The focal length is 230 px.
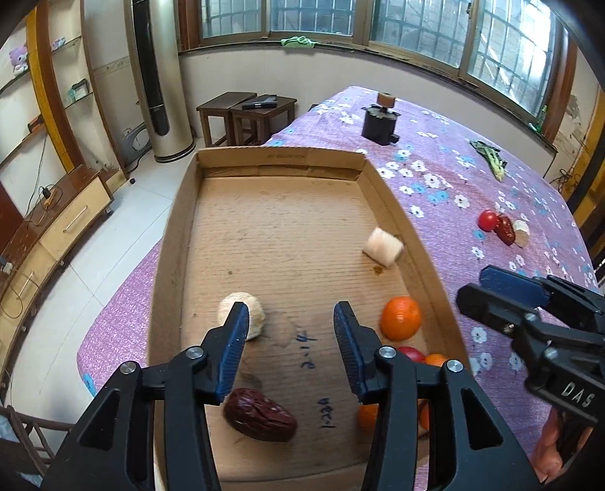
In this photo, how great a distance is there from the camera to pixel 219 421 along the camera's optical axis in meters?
0.11

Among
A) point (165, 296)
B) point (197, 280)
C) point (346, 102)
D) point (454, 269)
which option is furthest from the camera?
point (346, 102)

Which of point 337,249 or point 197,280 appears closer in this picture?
point 197,280

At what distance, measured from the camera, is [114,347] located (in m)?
0.14

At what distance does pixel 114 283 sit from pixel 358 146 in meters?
1.29

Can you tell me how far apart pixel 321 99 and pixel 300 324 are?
1.48m

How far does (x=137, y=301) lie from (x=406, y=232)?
0.840 ft

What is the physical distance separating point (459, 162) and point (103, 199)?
177.0 cm

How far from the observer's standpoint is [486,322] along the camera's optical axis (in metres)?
0.09

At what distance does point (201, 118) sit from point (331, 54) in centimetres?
89.6

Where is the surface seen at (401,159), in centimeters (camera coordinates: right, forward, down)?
(15.7, 33.0, -13.5)

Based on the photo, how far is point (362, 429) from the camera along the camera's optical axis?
11.9cm

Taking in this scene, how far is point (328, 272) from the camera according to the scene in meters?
0.20

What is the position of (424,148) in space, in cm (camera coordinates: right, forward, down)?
(24.5, 39.3, -19.2)

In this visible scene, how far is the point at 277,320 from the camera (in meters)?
0.16

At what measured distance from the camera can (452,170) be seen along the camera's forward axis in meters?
0.35

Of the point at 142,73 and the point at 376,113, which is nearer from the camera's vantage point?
the point at 376,113

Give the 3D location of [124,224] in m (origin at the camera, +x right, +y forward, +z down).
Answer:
(-1.143, 1.192, -0.141)

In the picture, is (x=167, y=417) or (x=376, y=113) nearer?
(x=167, y=417)

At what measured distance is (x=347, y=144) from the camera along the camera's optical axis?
344mm

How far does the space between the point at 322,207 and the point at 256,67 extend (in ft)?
5.02

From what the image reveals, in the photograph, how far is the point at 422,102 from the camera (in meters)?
1.03

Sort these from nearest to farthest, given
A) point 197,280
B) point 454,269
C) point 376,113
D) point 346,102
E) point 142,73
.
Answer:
point 197,280 < point 454,269 < point 376,113 < point 346,102 < point 142,73
